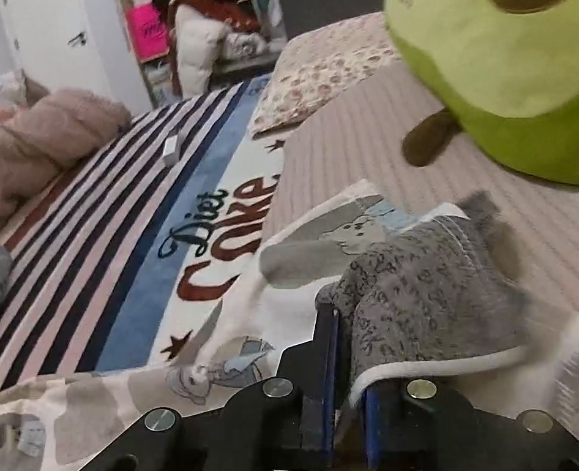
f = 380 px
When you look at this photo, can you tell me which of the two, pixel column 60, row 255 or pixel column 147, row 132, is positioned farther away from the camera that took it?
Pixel column 147, row 132
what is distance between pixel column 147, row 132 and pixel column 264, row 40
0.997 meters
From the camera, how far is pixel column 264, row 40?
1.657 meters
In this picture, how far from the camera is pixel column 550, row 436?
0.055 meters
